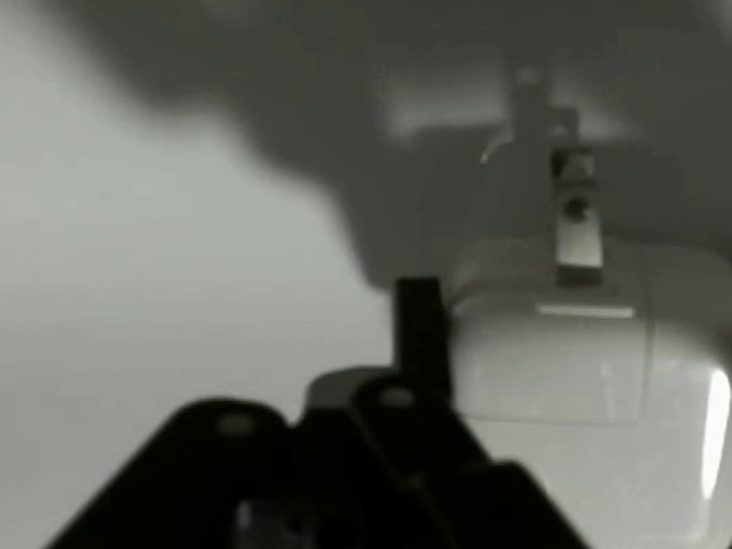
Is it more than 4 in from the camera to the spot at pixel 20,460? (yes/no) yes
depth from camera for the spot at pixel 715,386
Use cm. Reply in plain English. The spot at pixel 715,386 lies at roughly 14.8 cm from the camera.
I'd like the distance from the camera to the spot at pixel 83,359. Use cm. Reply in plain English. Measured from the camera, the spot at pixel 83,359 is 21.2 cm away.
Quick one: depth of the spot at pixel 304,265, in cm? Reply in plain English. The spot at pixel 304,265 sits 18.9 cm from the camera.
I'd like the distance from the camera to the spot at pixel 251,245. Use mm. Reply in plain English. From the viewpoint of this photo, the spot at pixel 251,245 is 189 mm away.
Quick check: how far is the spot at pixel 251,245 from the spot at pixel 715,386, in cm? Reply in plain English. A string stretched from the spot at pixel 251,245 to the spot at pixel 715,386 would measure 8.4 cm.
